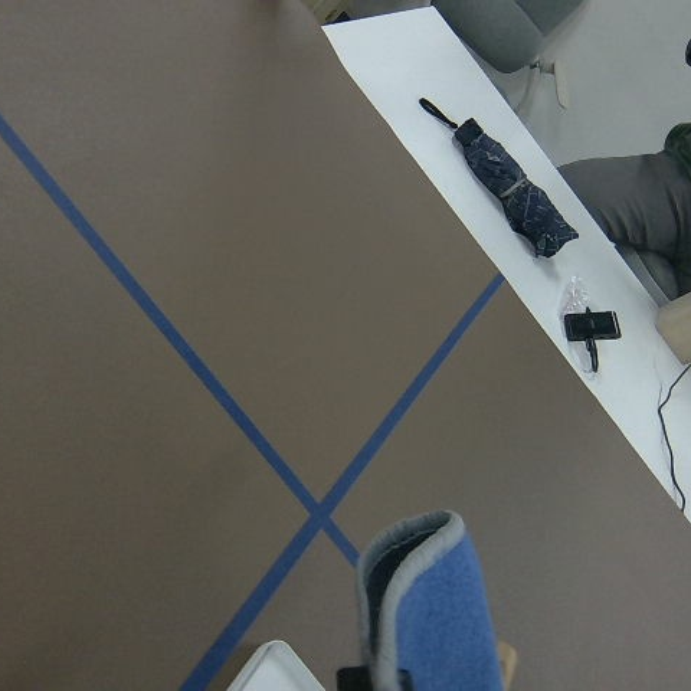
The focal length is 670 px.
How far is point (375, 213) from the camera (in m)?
0.602
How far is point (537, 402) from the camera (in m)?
0.640
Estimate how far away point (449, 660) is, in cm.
19.3
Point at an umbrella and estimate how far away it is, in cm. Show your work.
Pixel: (531, 215)
Opposite edges: (481, 181), (511, 157)
Apparent size = √((511 - 481)² + (181 - 157)²) = 38 px
True size ≈ 5.6 cm
Depth = focal length × true size / apparent size = 670 × 5.6 / 38 = 98.7 cm
